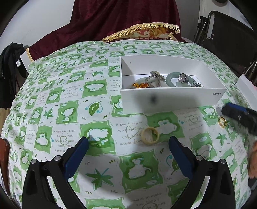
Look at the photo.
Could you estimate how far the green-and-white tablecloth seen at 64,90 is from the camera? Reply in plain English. Roughly 0.169 meters from the viewpoint.
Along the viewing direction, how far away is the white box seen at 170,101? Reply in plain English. Approximately 0.119 meters.
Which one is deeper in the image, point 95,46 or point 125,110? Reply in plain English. Point 95,46, by depth.
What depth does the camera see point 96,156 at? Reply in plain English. Maybe 0.101 meters.
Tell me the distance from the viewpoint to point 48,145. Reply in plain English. Roughly 0.102 meters.
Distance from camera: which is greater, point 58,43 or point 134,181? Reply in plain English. Farther: point 58,43
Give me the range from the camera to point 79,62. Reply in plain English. It's about 0.241 meters away.
